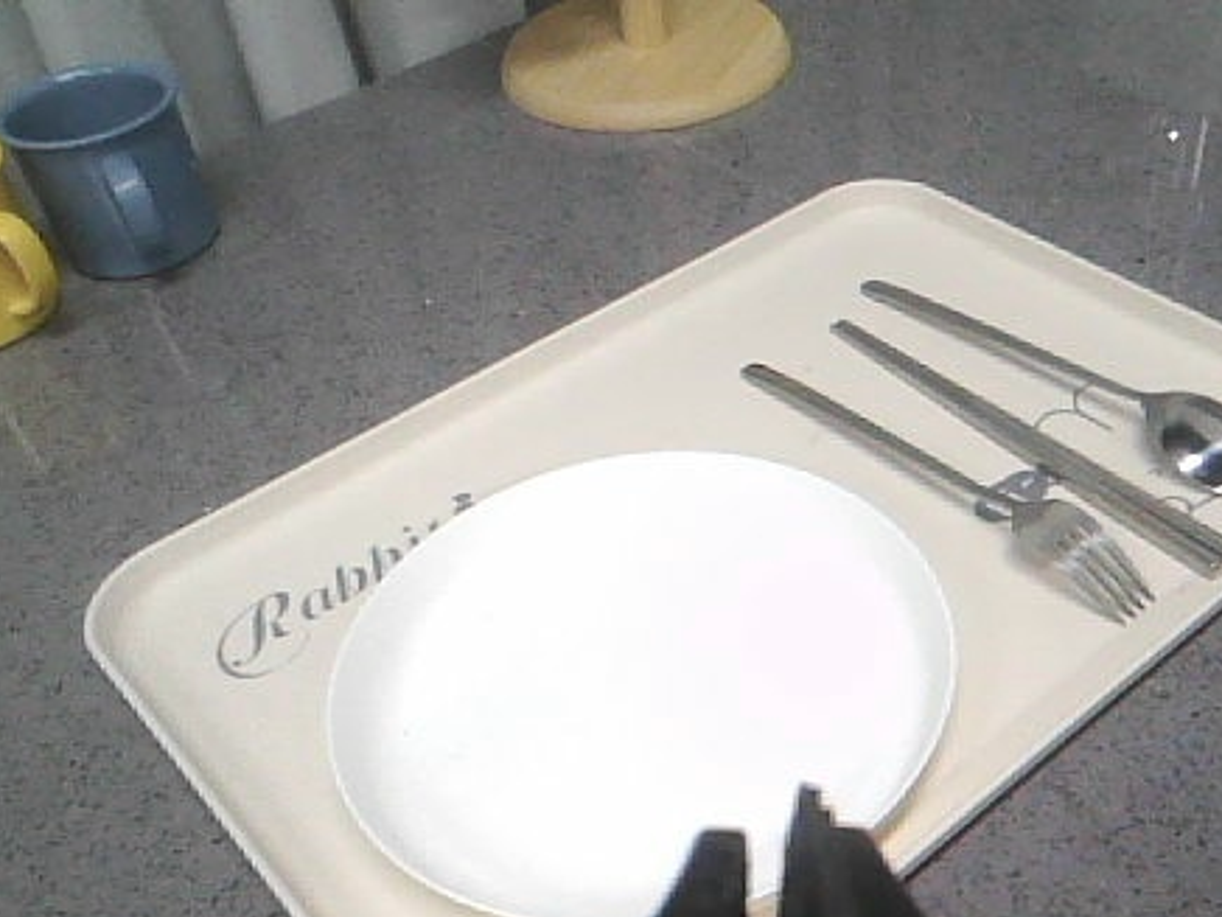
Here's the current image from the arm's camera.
Q: Give the depth of the spoon located at <1198, 436> relative to the camera. Use mm.
A: 477 millimetres
Q: What's the overall length of the blue mug in mm?
A: 92 millimetres
Q: Work out how far the tray is from the camera's viewpoint. Use mm.
A: 450 millimetres
